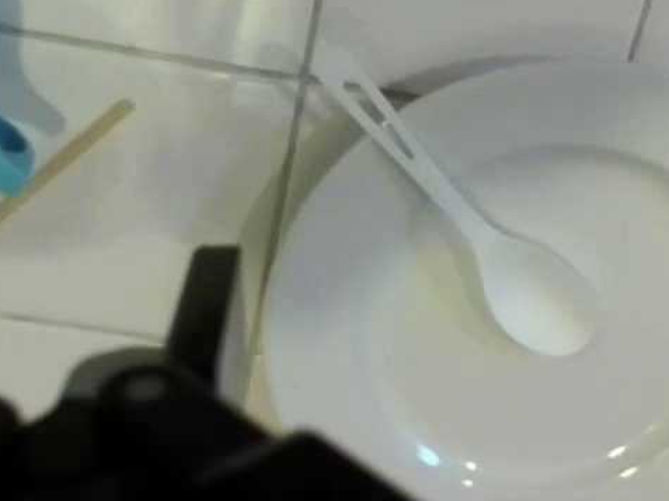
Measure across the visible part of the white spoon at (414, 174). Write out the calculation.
Physical size ≈ 14.6 cm
Endpoints: (315, 75), (584, 345)
Size in pixels = √((584 − 315)² + (345 − 75)²) = 381 px
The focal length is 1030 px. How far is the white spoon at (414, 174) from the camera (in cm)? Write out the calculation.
Distance = focal length × physical size ÷ size in pixels = 1030 × 14.6 ÷ 381 = 39.5 cm
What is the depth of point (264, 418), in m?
0.410
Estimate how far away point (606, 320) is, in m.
0.392
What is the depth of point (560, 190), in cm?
36.9
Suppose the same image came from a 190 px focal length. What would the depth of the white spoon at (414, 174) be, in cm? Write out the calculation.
Distance = focal length × physical size ÷ size in pixels = 190 × 14.6 ÷ 381 = 7.3 cm
